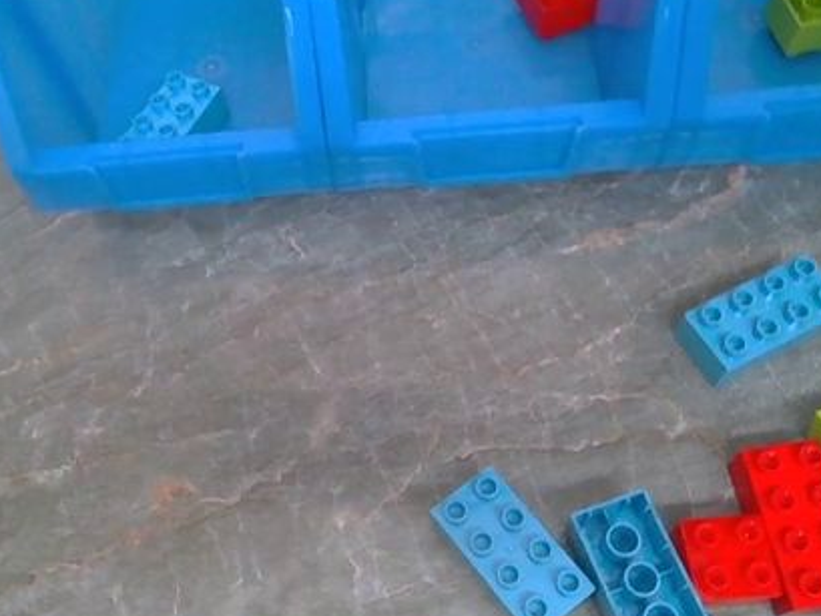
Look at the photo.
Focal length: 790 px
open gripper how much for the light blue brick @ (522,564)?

Around 1.2 inches, I'd say.

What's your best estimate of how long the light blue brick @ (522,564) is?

I'd say 2.4 inches.

